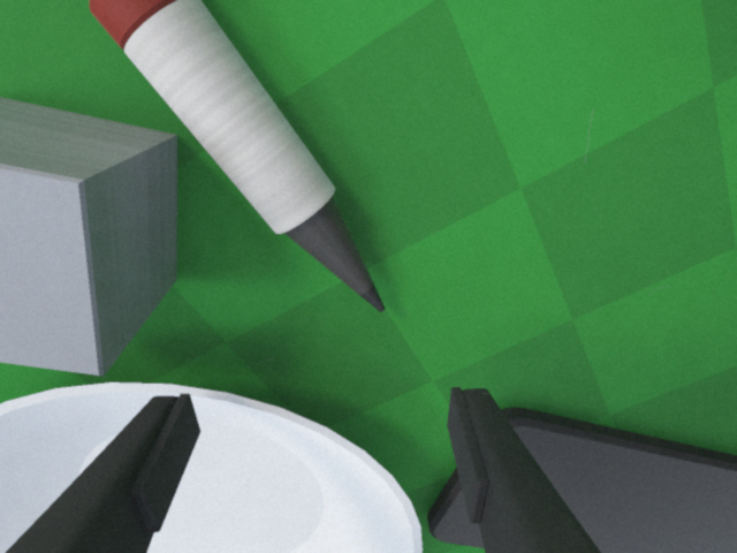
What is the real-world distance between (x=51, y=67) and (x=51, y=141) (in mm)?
29

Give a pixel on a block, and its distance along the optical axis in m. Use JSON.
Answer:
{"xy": [81, 235], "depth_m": 0.069}

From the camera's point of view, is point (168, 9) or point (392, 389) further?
point (392, 389)

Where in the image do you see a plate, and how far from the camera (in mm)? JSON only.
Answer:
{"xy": [223, 478], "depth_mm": 155}

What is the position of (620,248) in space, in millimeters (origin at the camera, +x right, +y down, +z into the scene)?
(73, -8, 120)

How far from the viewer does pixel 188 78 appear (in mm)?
78

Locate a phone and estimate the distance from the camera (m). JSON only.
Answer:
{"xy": [617, 487], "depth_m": 0.160}

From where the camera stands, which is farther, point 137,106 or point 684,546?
point 684,546

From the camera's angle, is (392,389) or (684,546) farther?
(684,546)

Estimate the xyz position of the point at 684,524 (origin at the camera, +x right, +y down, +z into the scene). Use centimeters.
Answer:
(13.3, 10.4, 17.4)

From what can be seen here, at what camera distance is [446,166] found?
0.349ft

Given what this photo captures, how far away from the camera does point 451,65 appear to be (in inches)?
3.75

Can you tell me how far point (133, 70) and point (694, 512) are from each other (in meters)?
0.247

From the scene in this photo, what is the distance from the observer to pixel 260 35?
0.299 ft

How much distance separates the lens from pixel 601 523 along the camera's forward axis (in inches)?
6.74

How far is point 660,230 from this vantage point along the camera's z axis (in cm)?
11.7

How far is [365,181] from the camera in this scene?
107mm

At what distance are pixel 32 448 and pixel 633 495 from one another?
216 millimetres

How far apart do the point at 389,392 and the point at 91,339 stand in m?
0.092

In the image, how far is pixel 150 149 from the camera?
8.6 centimetres

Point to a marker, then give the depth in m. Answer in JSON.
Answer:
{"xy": [237, 126], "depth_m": 0.083}
